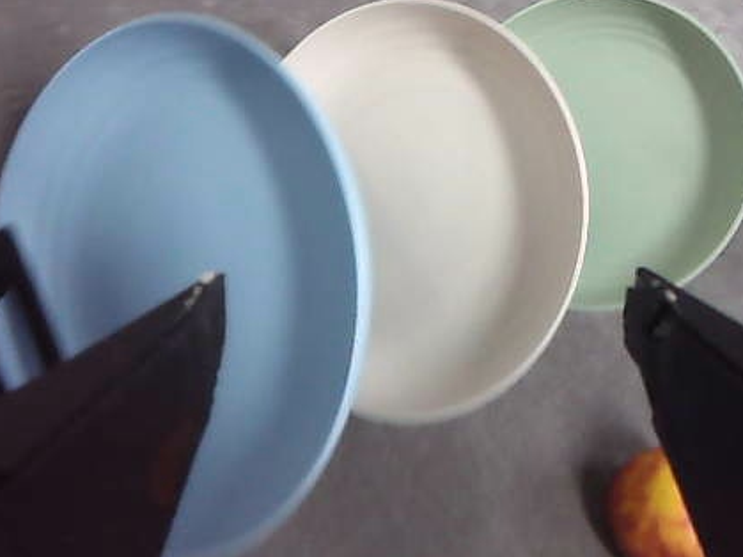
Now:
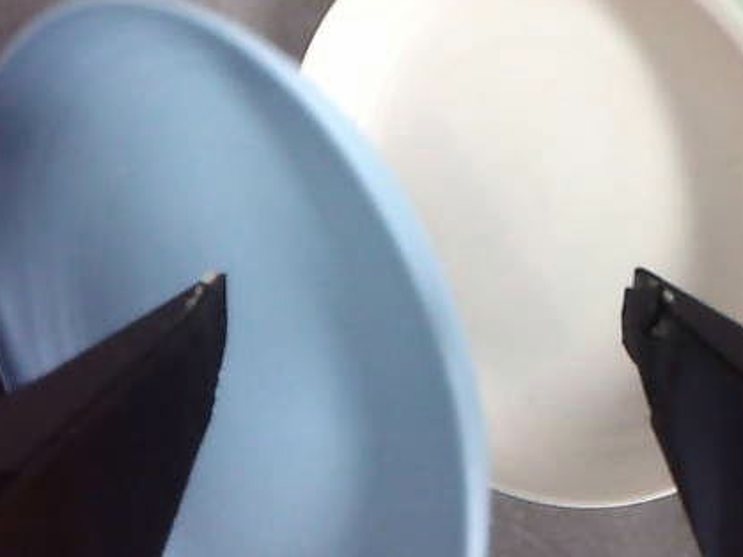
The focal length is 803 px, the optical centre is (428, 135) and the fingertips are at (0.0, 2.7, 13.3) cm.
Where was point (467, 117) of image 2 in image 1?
[370, 149]
